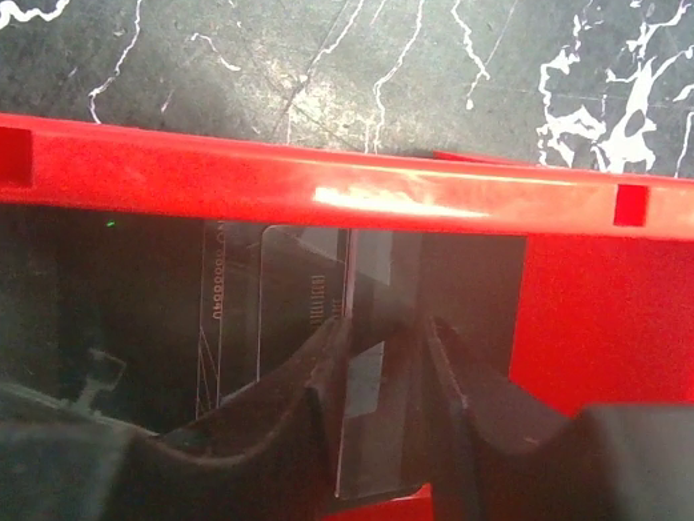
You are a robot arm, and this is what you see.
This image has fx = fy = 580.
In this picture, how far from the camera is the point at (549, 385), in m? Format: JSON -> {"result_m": 0.159}
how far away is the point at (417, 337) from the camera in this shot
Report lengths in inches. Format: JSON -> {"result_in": 6.7}
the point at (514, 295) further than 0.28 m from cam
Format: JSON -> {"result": false}
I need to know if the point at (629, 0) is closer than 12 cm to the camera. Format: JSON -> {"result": false}
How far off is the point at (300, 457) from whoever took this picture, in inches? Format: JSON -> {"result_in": 3.0}
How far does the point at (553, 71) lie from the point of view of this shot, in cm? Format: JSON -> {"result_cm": 16.6}
